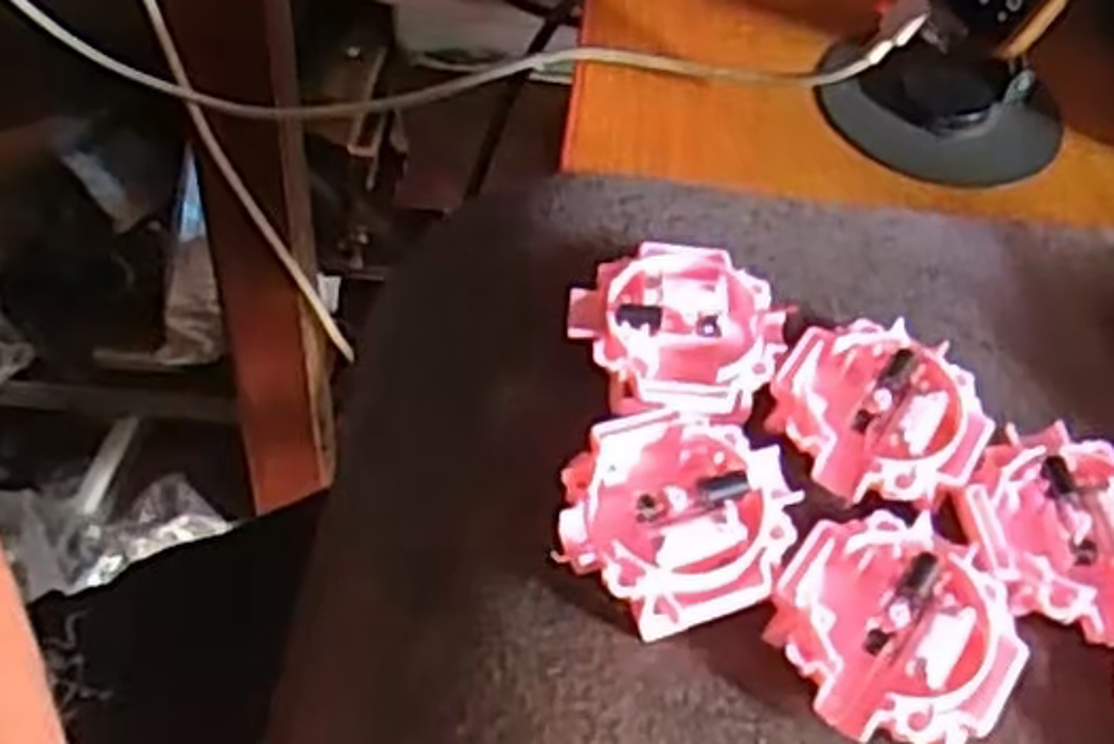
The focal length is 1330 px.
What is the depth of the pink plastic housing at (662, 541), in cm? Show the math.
Edges: (556, 531), (797, 531)
Actual size ≈ 5.6 cm
Size in the image = 797 - 556 = 241 px
Distance from the camera = focal length * actual size / size in the image = 1330 * 5.6 / 241 = 30.9 cm
